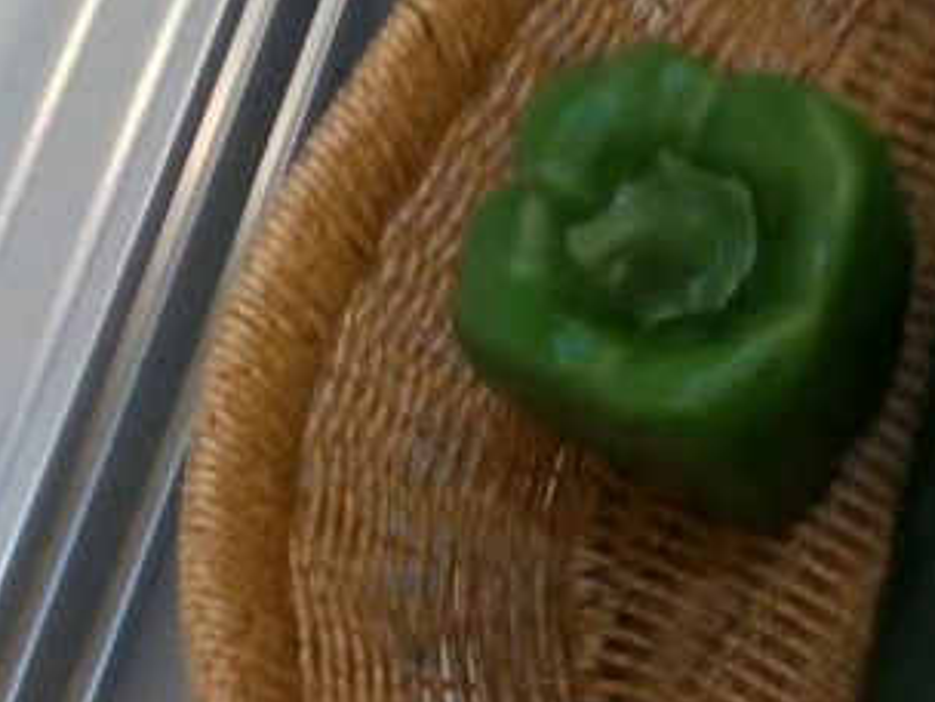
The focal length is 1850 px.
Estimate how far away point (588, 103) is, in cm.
30.9
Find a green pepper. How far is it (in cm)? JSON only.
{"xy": [687, 266], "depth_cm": 29.9}
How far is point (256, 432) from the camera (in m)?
0.328
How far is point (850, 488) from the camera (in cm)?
35.2
